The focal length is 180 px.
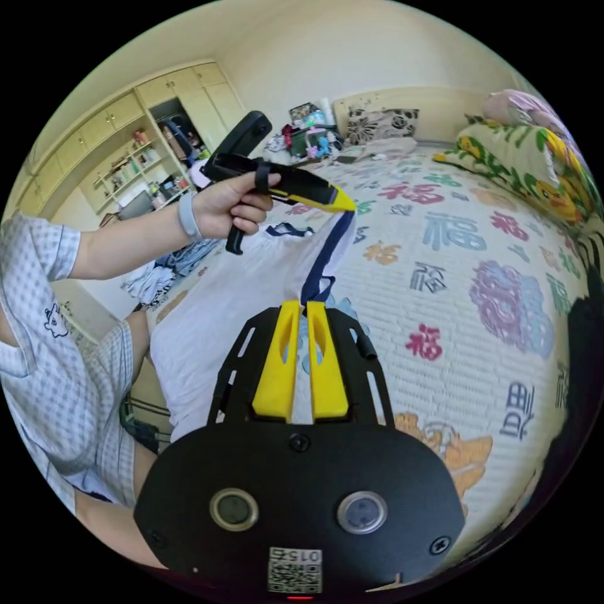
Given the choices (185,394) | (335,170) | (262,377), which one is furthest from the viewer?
(335,170)

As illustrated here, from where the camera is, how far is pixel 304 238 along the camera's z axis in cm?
39.1

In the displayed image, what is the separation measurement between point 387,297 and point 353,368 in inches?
7.05

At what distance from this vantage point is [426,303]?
192 mm

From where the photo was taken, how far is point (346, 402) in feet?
0.20

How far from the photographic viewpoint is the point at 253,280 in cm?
36.1

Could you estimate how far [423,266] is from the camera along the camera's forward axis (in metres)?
0.23

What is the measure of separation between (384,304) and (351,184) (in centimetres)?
57.5

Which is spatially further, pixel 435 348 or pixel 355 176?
pixel 355 176

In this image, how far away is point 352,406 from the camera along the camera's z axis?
60mm

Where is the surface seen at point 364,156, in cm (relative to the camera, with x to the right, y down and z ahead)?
(39.7, -94.9, 83.7)

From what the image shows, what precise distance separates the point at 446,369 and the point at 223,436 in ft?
0.66

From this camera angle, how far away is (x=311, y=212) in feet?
1.62

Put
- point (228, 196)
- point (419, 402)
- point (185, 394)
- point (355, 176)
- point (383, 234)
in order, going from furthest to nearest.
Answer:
point (355, 176), point (383, 234), point (185, 394), point (228, 196), point (419, 402)

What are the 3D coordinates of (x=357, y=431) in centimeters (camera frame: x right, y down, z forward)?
(1.8, 4.0, 4.7)

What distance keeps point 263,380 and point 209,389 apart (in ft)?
0.74

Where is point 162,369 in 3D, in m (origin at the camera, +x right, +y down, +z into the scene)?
(-0.305, 0.137, 0.299)

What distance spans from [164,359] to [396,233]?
55.7 cm

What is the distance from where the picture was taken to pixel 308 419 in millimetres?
167

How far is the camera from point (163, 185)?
147.7 centimetres

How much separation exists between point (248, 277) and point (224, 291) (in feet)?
0.22

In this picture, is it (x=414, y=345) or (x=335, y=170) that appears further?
(x=335, y=170)

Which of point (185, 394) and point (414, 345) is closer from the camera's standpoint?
point (414, 345)
